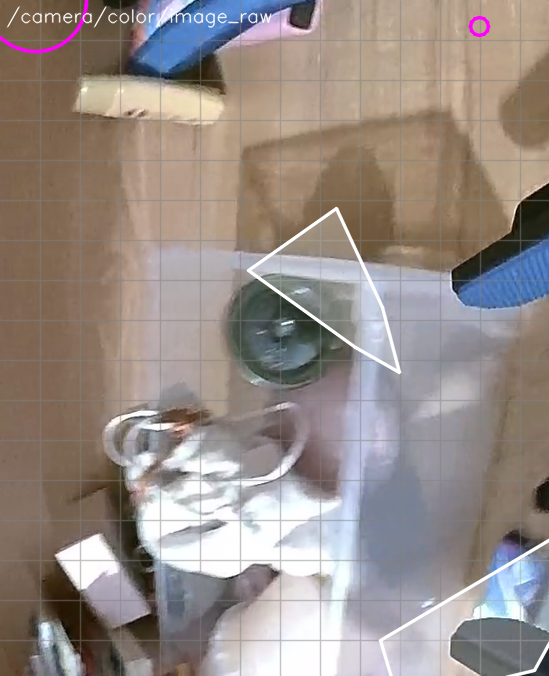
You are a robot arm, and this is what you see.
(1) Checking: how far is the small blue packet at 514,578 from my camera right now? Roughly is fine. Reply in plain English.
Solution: From where the picture was taken, the small blue packet at 514,578 is about 0.17 m away.
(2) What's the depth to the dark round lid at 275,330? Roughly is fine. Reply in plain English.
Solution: Seen from the camera, the dark round lid at 275,330 lies at a depth of 0.19 m.
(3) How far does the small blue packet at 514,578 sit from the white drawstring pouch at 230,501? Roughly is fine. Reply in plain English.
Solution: Between the white drawstring pouch at 230,501 and the small blue packet at 514,578, the distance is 0.11 m.
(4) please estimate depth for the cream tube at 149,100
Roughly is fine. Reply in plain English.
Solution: The photo places the cream tube at 149,100 at a depth of 0.34 m.
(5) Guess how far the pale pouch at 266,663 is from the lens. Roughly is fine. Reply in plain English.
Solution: Seen from the camera, the pale pouch at 266,663 lies at a depth of 0.19 m.
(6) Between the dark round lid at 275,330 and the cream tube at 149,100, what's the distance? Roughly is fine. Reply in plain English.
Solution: The dark round lid at 275,330 and the cream tube at 149,100 are 0.23 m apart.
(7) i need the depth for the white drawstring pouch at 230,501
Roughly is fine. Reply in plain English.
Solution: In camera coordinates, the white drawstring pouch at 230,501 has a depth of 0.18 m.
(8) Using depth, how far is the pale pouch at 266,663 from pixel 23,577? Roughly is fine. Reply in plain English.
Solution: Straight-line distance, the pale pouch at 266,663 to pixel 23,577: 0.26 m.
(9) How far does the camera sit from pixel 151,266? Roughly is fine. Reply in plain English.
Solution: Pixel 151,266 is at a depth of 0.27 m.
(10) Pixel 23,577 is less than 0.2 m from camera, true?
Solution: No
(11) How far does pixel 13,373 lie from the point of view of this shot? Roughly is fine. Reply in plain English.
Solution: Pixel 13,373 sits 0.36 m from the camera.
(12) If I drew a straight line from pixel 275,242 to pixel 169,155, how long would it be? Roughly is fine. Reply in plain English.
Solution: The straight-line distance between pixel 275,242 and pixel 169,155 is 0.14 m.
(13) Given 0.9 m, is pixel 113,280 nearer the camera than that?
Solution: Yes
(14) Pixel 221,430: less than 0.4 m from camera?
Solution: Yes
